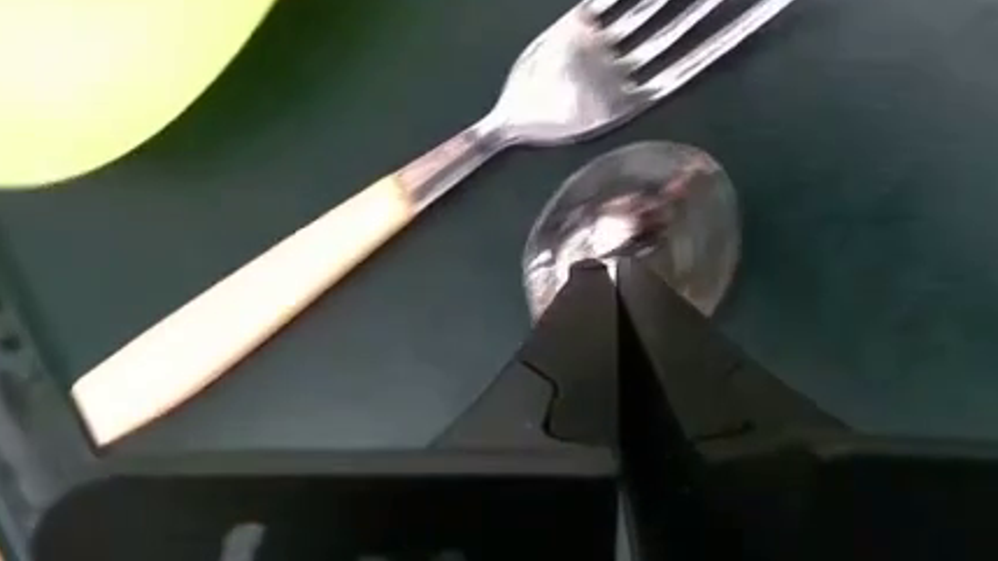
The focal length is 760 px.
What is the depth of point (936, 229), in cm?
12.7
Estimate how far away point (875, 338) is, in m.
0.132
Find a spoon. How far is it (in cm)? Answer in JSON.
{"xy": [640, 208], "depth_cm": 14.1}
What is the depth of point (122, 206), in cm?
20.6
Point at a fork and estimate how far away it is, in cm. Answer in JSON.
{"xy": [582, 84], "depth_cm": 14.4}
